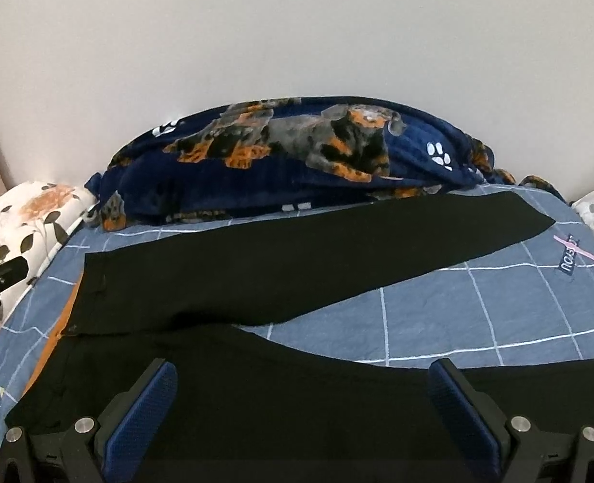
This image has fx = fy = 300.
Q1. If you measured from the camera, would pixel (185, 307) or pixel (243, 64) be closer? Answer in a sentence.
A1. It's pixel (185, 307).

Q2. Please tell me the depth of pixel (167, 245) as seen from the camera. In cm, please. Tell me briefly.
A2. About 45.4 cm.

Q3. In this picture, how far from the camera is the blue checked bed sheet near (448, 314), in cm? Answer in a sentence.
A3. I'd say 29.6 cm.

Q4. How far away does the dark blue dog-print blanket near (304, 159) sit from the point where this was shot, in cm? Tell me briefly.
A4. Depth: 46.2 cm.

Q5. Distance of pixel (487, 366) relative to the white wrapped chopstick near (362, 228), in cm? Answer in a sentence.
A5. I can't answer that: there isn't a white wrapped chopstick in the photo.

